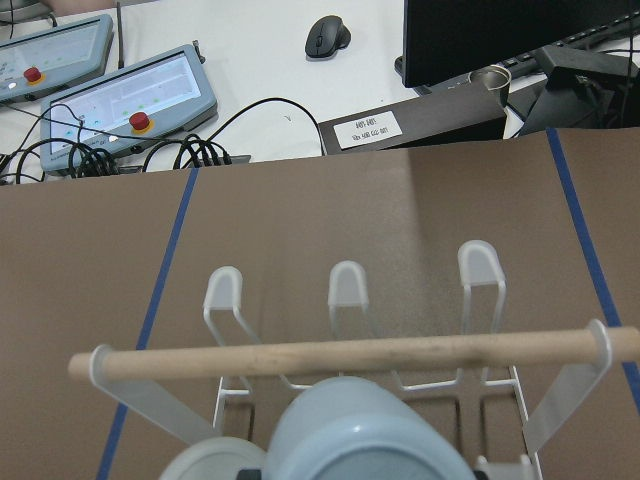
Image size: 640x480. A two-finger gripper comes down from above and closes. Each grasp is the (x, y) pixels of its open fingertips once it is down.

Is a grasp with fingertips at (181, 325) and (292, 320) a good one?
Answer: Yes

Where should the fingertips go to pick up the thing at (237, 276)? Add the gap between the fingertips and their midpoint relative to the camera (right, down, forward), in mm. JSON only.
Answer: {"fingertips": [[198, 340], [272, 290]], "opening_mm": 51, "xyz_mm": [-50, 45, 273]}

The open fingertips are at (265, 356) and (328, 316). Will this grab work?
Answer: No

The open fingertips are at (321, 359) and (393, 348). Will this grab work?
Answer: No

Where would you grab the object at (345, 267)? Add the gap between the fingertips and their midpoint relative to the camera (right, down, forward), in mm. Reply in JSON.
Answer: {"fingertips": [[313, 318], [388, 301]], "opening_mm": 44, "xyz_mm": [17, 41, 263]}

